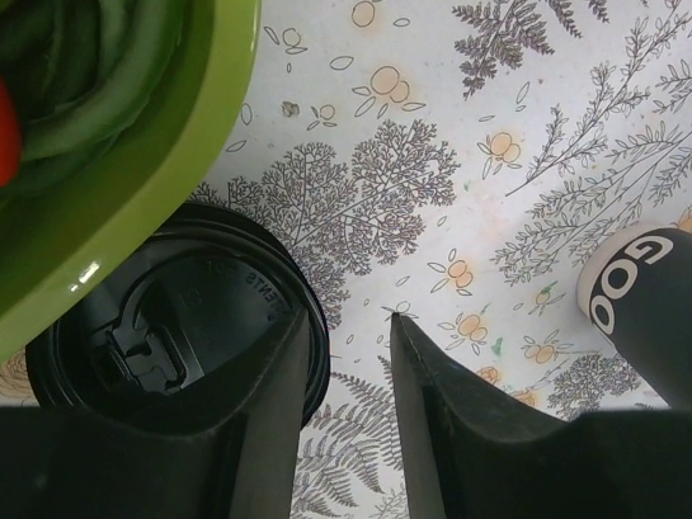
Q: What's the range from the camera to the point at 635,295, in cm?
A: 22.3cm
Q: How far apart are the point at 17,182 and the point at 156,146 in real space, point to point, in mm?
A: 54mm
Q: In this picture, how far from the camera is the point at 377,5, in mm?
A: 172mm
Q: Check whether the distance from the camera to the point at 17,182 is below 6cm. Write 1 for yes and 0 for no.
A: 0
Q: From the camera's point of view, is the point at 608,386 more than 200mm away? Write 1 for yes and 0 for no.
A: 1
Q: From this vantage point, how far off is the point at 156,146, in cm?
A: 10.6cm
